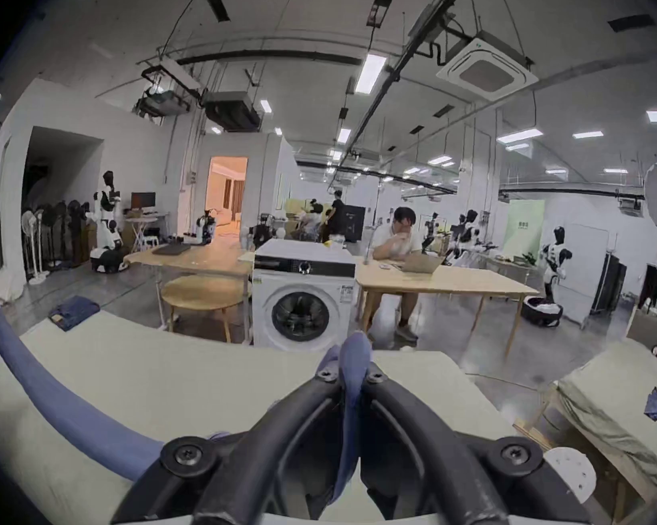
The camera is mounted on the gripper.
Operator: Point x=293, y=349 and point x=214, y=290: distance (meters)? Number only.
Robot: 0.83
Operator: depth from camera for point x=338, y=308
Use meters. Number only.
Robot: 1.33
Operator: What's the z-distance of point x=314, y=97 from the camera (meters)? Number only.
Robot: 6.62
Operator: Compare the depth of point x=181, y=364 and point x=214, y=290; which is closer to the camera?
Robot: point x=181, y=364
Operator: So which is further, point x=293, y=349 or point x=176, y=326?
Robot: point x=176, y=326
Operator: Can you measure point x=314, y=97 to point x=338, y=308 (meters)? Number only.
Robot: 8.04
